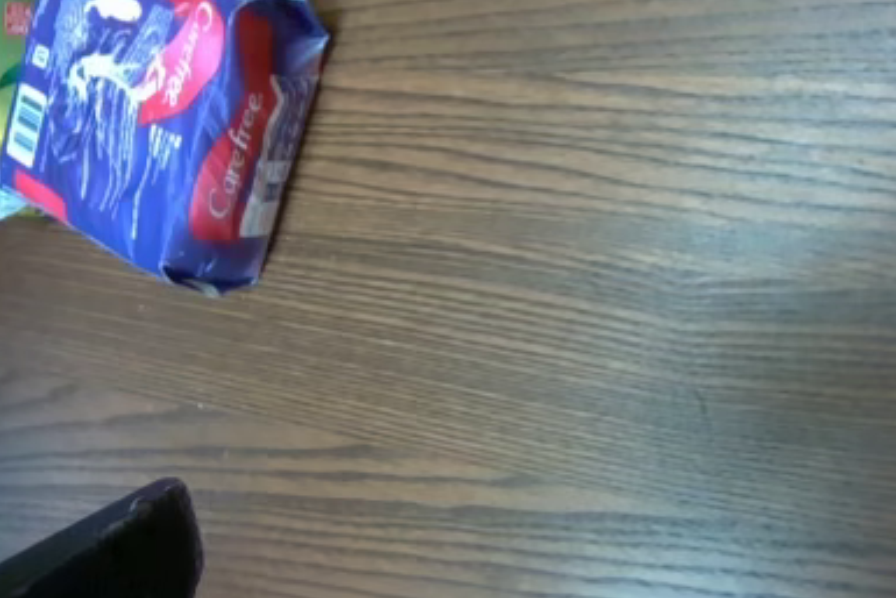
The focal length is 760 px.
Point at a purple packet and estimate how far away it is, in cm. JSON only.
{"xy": [175, 43], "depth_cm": 28.7}
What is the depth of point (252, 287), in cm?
35.2
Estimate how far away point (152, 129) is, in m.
0.29
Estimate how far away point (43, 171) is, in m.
0.32
